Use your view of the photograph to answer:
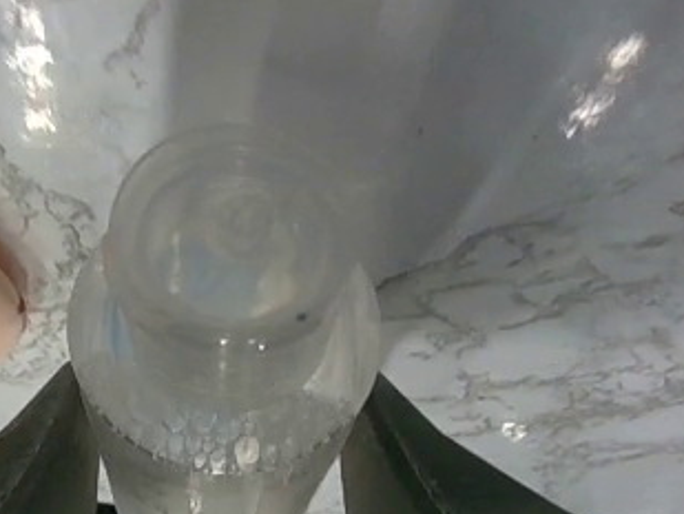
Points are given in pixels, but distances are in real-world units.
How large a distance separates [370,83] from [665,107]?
33 millimetres

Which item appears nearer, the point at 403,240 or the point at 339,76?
the point at 339,76

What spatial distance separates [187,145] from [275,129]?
0.012 metres

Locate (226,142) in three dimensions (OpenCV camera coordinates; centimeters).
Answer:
(-1.4, -1.4, 10.6)

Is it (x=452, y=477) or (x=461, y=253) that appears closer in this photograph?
(x=452, y=477)

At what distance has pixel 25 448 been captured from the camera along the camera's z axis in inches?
3.93

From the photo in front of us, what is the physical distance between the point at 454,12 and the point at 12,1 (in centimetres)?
4.9

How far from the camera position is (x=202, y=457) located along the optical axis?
11.3 centimetres

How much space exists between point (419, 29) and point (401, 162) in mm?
24

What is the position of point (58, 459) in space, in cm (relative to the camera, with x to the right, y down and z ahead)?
(-3.4, 2.5, 10.1)

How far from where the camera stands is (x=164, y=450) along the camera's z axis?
11.2 cm

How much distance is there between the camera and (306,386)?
114 mm

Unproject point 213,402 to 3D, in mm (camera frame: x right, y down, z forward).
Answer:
(-17, 19, 110)

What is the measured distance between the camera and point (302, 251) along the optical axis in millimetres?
103

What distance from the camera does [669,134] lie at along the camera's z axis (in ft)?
0.350

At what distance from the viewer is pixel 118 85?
0.105 m

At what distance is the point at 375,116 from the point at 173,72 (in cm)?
2.5

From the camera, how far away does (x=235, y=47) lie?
9.8cm

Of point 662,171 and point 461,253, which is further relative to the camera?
point 461,253

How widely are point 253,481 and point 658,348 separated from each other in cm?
7.7

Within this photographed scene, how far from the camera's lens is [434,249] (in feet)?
0.436
